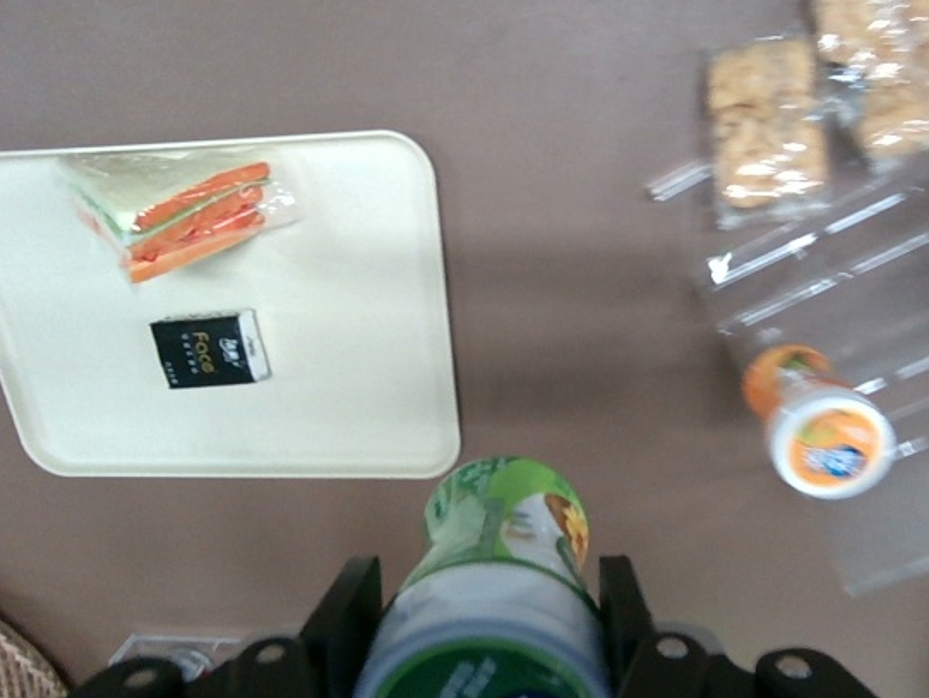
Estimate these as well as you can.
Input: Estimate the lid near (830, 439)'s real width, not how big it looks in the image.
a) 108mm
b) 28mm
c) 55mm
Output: c
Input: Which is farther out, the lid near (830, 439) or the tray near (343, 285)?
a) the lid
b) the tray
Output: b
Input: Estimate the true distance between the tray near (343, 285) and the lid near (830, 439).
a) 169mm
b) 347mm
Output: b
